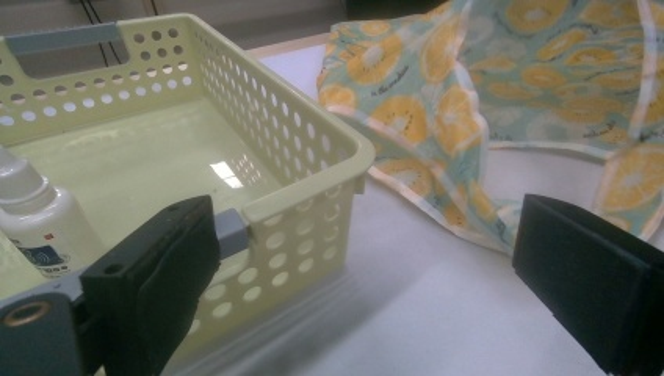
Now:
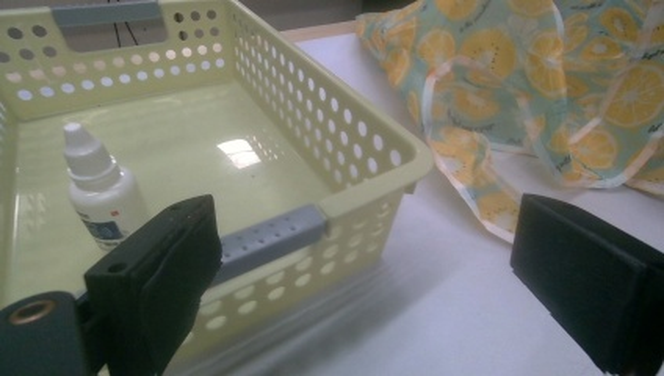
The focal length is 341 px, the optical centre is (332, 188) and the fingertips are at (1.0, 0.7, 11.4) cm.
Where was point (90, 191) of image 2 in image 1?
[19, 215]
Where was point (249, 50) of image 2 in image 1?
[211, 65]
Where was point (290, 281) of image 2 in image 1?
[235, 295]
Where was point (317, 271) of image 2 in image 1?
[267, 283]
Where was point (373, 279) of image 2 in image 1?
[337, 288]
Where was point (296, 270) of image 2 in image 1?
[240, 283]
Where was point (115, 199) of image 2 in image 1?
[49, 221]
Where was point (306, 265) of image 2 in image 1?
[251, 277]
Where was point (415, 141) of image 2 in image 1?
[356, 136]
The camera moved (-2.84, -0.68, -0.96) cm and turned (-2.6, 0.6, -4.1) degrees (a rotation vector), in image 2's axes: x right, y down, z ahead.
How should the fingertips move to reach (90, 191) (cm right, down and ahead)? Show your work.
Match in image 1: (19, 215)
Lens distortion: small
With the camera's turn undone = (19, 215) rotated by (2.6, -0.6, 4.1) degrees = (12, 177)
Disparity in x = 12 - 90 = -78 px
Pixels from centre = 12 - 332 = -320 px
Depth = (focal length × move right - pixels from centre × move ahead) / disparity = (341 × (-2.84) - (-320) × (-0.96)) / (-78) = (-968.44 - 307.2) / (-78) = -1275.64 / (-78) = 16.4 cm
Right of the camera ≈ -11.8 cm
Down from the camera ≈ 0.2 cm
Offset = (right, down, depth) - fingertips = (-11.8, 0.2, 16.4) - (1.0, 0.7, 11.4) = (-12.8, -0.5, 5.0) cm
If I closed now, would that point be between the fingertips? no
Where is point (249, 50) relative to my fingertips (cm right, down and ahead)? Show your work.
Match in image 1: (211, 65)
Lens distortion: small
With the camera's turn undone = (211, 65) rotated by (2.6, -0.6, 4.1) degrees = (215, 38)
Disparity in x = 215 - 249 = -34 px
Pixels from centre = 215 - 332 = -117 px
Depth = (focal length × move right - pixels from centre × move ahead) / disparity = (341 × (-2.84) - (-117) × (-0.96)) / (-34) = (-968.44 - 112.32) / (-34) = -1080.76 / (-34) = 31.8 cm
Right of the camera = (x - centre x) × depth / focal length = (249 - 332) × 31.8 / 341 = -7.7 cm
Down from the camera = (y - centre y) × depth / focal length = (50 - 188) × 31.8 / 341 = -12.9 cm
Offset = (right, down, depth) - fingertips = (-7.7, -12.9, 31.8) - (1.0, 0.7, 11.4) = (-8.7, -13.6, 20.4) cm
If I closed now, would that point be between the fingertips? no
